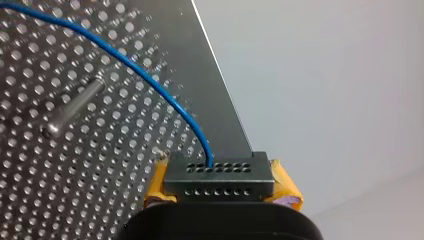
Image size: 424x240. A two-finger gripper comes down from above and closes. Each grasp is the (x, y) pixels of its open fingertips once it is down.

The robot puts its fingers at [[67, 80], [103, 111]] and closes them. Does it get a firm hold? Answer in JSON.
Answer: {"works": false, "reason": "misses"}

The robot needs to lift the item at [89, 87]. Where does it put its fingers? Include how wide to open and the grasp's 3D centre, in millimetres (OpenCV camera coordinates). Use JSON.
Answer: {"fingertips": [[46, 102], [84, 131]], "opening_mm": 33, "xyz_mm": [-110, -9, 226]}

